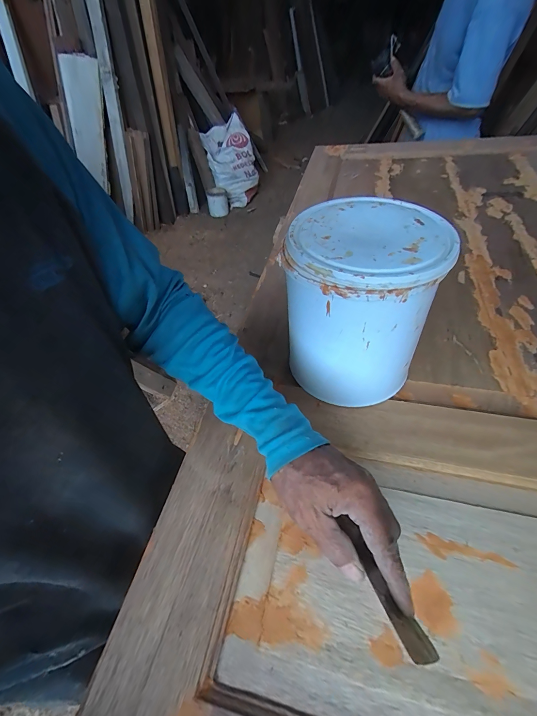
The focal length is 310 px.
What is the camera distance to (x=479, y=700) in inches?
9.99

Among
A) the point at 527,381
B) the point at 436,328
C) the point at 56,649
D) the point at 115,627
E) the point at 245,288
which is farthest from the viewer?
the point at 245,288

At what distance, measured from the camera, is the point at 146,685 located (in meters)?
0.27

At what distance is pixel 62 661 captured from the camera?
0.35m

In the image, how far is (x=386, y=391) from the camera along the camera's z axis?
0.41 meters

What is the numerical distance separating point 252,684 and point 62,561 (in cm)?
19.6

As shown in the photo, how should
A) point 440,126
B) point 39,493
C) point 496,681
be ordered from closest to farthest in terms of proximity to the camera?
point 39,493
point 496,681
point 440,126

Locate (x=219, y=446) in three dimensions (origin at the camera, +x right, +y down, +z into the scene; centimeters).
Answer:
(-6.3, 11.5, 41.0)

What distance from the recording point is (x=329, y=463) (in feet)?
0.90

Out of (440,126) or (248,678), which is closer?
(248,678)

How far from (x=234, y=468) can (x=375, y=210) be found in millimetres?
353

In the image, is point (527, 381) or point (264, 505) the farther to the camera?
point (527, 381)

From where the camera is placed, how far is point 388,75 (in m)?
1.07

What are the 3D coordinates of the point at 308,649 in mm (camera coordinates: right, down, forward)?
(36, 260, 281)

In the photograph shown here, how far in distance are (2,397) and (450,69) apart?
155.5 centimetres

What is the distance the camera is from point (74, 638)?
34.0 centimetres

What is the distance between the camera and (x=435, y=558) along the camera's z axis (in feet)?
1.04

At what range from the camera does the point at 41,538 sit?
23.5 cm

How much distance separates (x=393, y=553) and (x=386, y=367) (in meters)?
0.20

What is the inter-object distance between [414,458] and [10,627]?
1.407ft

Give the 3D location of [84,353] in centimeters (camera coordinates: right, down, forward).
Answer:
(-15.0, -0.3, 25.6)

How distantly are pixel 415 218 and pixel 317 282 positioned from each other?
0.15 meters

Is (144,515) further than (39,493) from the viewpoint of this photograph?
Yes
